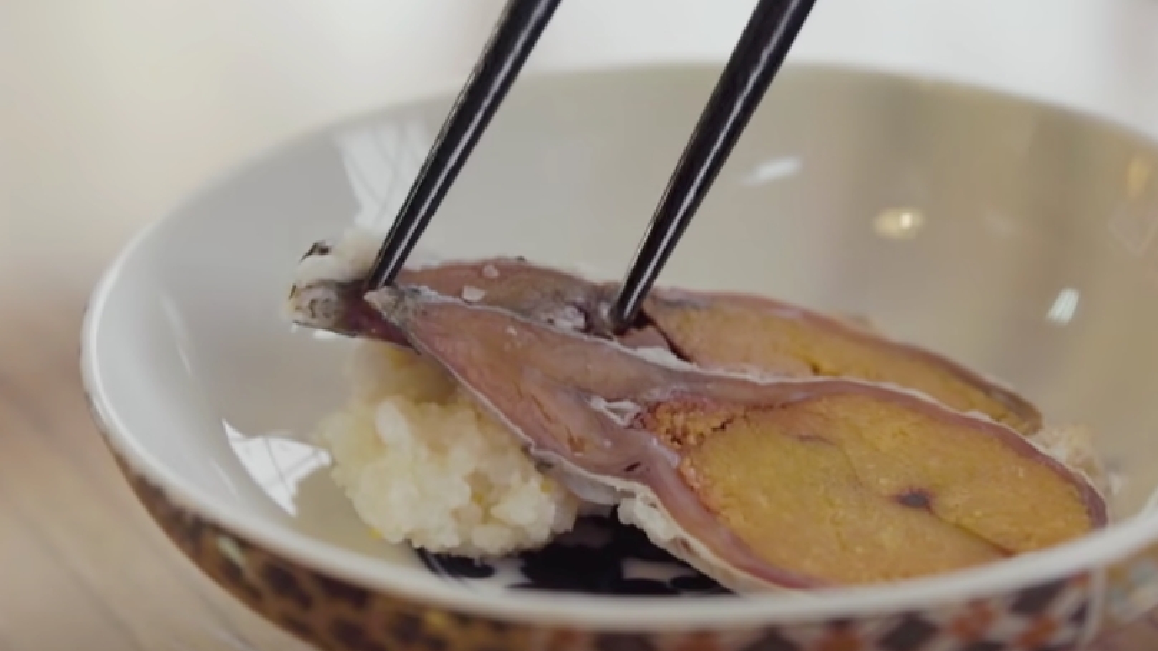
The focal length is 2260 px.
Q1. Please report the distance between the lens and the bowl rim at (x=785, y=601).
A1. Around 0.190 m.

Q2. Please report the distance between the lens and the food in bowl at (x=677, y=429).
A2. Around 0.242 m.

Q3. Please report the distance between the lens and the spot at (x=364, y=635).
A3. Around 0.199 m.

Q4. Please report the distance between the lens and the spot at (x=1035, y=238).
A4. Around 0.289 m.

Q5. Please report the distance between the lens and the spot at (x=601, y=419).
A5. Around 0.241 m.

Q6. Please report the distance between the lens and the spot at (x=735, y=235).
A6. Around 0.304 m.

